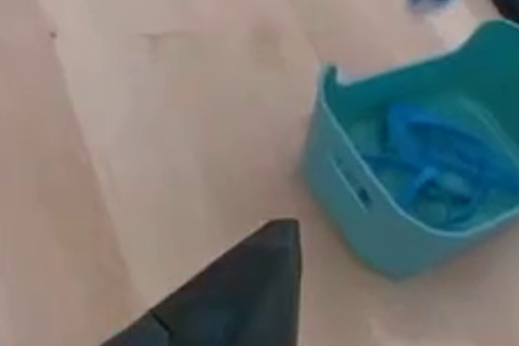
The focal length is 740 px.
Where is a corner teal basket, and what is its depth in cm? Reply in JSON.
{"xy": [471, 83], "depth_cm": 44.2}
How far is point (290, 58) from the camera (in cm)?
42.2
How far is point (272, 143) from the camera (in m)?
0.38
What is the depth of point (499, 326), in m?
0.36
